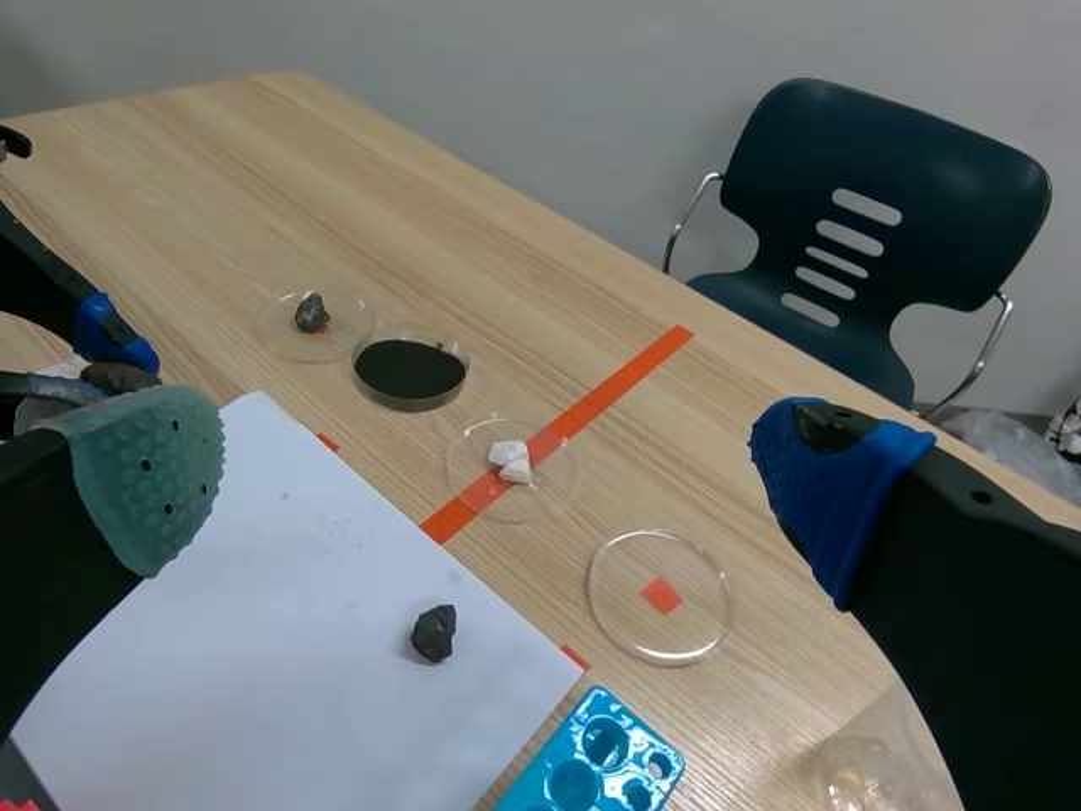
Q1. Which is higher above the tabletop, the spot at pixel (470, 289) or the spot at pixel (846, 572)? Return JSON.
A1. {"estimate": "spot at pixel (846, 572)"}

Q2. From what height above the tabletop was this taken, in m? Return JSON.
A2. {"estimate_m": 0.365}

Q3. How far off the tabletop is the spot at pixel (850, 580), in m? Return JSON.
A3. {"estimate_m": 0.287}

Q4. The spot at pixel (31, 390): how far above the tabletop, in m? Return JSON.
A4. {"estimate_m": 0.206}

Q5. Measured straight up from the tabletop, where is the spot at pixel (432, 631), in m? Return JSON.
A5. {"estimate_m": 0.022}

